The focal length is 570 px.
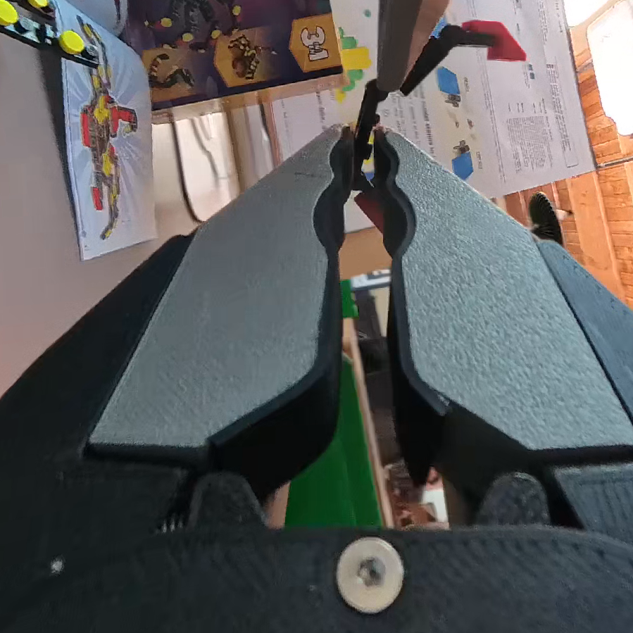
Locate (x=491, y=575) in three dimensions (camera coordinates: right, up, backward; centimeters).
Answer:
(1.6, -2.2, -5.5)

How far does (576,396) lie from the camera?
7.2 cm

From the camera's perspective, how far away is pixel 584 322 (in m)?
0.08

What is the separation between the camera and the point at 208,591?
0.06 meters

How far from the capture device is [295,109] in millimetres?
421

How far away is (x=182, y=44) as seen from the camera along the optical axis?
33.5 centimetres

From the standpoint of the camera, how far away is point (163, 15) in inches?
13.09

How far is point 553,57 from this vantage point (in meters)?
0.59

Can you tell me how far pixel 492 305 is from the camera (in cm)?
8.3

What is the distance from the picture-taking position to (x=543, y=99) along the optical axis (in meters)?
0.57

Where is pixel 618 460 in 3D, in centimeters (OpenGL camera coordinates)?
(3.4, -1.5, -6.6)
